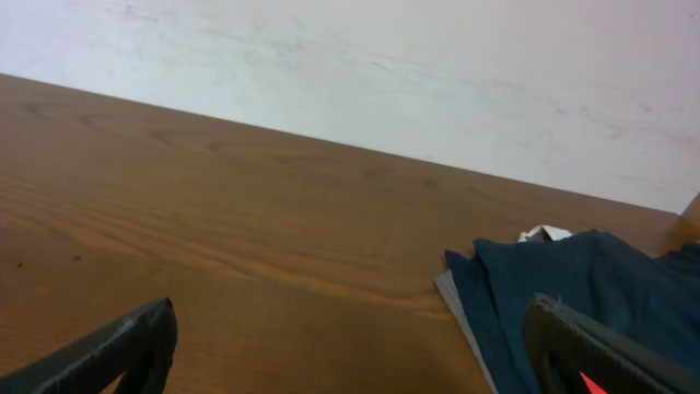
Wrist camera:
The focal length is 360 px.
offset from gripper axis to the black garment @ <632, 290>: Right: 25 cm, down: 14 cm
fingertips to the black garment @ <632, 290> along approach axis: 18 cm
